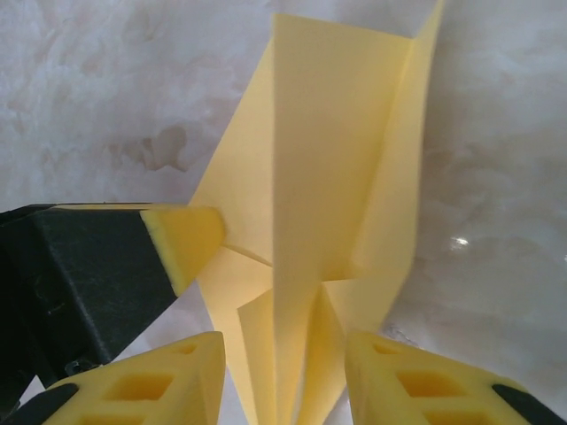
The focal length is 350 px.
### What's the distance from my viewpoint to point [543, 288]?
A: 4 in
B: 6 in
A

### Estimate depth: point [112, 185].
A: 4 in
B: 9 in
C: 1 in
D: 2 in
B

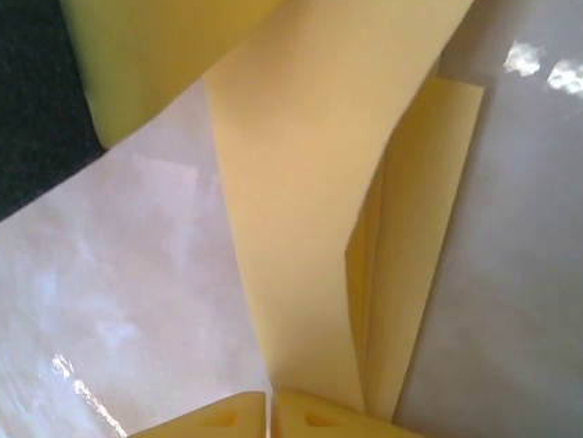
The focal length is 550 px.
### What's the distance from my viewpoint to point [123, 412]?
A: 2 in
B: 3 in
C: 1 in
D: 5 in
D

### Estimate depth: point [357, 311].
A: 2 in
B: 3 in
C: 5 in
B

